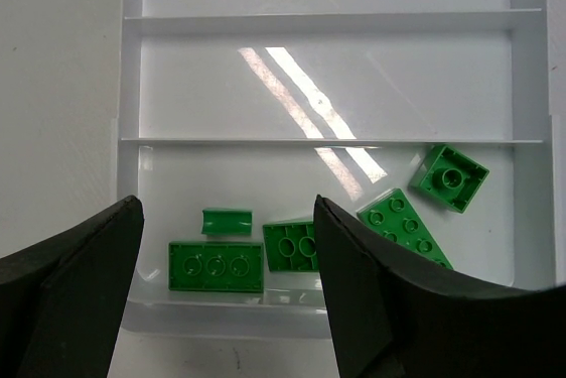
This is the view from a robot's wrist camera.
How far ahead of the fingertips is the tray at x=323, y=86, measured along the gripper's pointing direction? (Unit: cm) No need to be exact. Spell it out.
thirteen centimetres

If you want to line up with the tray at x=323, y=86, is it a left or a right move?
right

